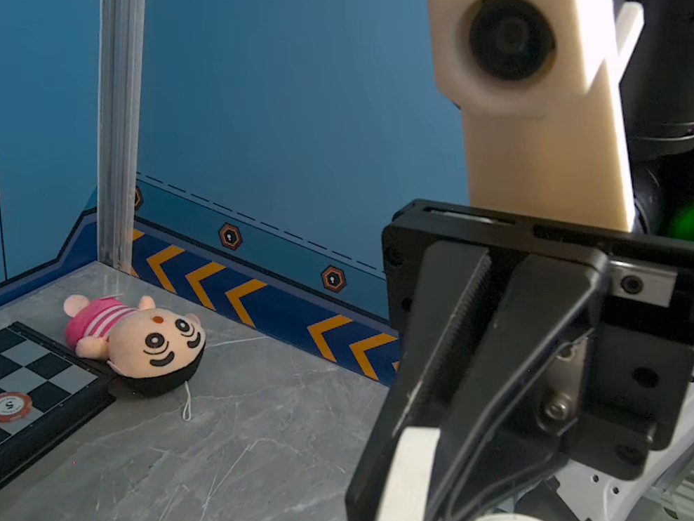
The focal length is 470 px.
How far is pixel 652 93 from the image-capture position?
16.9cm

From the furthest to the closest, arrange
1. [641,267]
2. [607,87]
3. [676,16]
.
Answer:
[676,16], [641,267], [607,87]

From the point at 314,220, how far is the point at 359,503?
69.0cm

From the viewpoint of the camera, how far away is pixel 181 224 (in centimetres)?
86.0

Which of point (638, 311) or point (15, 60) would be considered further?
point (15, 60)

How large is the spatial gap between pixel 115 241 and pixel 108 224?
3.1cm

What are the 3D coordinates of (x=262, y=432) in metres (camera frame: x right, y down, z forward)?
(-0.112, 0.214, 0.611)

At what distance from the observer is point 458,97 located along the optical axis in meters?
0.12

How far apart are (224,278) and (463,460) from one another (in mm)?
807

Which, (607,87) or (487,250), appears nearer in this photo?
(607,87)

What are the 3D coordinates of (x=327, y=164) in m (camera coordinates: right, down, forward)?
(-0.030, -0.136, 0.748)

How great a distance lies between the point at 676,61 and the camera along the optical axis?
0.534 ft

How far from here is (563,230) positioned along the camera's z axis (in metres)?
0.14

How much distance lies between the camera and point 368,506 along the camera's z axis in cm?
10.5

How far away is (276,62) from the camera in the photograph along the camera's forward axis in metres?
0.72

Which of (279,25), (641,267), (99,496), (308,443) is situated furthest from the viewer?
(279,25)

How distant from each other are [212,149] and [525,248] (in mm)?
731

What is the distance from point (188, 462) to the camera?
54.6 centimetres

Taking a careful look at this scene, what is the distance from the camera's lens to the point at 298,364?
0.76m

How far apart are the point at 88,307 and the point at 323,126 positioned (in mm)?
405

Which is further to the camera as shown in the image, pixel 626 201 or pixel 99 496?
pixel 99 496

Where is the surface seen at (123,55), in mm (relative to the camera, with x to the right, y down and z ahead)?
(-339, -289, 758)

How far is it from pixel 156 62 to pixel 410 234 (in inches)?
29.37
